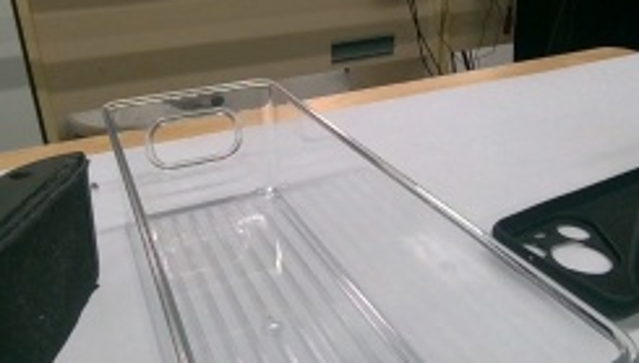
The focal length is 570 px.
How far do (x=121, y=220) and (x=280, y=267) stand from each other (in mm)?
113

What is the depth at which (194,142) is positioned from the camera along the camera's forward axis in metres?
0.441

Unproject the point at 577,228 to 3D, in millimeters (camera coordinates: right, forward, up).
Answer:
(144, 322, -26)

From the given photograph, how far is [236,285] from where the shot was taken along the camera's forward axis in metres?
0.281

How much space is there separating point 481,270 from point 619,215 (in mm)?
189

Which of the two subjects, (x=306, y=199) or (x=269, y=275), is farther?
(x=306, y=199)

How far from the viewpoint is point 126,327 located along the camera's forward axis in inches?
10.16

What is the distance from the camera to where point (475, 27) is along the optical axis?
178.1 cm

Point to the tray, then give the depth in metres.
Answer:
(335, 306), 0.265 metres

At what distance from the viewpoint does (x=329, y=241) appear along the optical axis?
0.312 m

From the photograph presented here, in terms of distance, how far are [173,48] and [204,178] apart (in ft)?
3.841

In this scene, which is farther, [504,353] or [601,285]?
[601,285]

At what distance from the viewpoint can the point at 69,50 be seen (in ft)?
4.376

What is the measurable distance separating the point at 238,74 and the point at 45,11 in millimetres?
506

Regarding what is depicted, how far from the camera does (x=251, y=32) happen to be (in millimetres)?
1502

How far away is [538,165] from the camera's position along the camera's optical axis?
392 millimetres

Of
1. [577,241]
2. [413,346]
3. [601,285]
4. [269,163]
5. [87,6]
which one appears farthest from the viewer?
[87,6]

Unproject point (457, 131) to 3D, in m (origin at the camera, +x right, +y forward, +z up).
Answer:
(0.109, 0.448, 0.040)
